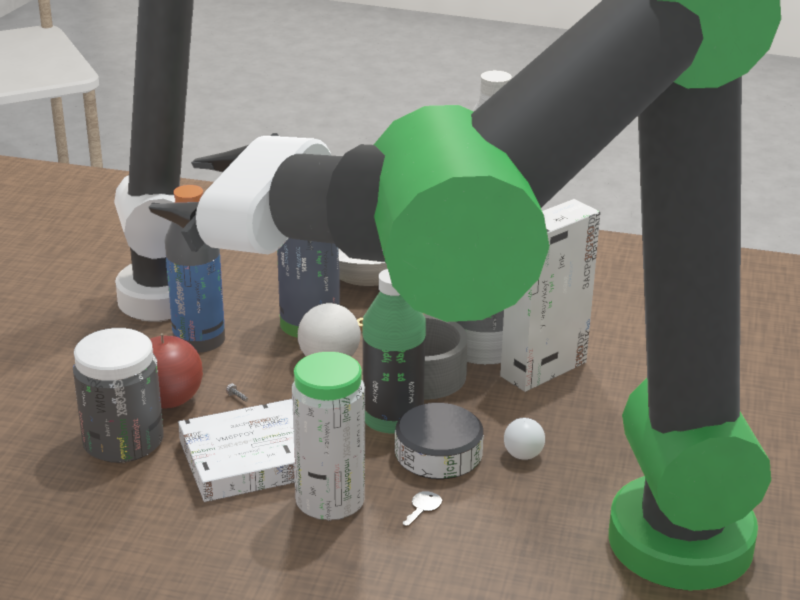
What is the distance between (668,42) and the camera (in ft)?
2.980

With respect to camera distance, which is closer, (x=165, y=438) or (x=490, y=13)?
(x=165, y=438)

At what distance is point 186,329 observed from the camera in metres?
1.486

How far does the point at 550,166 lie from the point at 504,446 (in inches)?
21.95

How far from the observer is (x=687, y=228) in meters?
1.030

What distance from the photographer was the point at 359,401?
1.205 metres

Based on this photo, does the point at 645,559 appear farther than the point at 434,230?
Yes

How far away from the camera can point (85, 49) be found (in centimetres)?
460.4

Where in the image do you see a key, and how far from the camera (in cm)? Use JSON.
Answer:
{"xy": [423, 505], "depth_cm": 127.3}

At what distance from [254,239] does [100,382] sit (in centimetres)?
43.8

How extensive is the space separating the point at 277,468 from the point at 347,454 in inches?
3.92

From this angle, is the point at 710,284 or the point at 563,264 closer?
the point at 710,284

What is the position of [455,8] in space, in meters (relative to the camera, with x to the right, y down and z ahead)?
(0.198, -1.040, 4.930)

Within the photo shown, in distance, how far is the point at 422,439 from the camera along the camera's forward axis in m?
1.308

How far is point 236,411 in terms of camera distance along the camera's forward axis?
136.4cm

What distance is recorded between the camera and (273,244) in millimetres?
914

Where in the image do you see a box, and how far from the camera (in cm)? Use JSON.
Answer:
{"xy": [240, 449], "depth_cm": 131.0}

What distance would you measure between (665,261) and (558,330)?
38.8 centimetres

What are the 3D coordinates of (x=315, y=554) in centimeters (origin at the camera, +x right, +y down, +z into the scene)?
(-7.4, 22.4, 121.8)
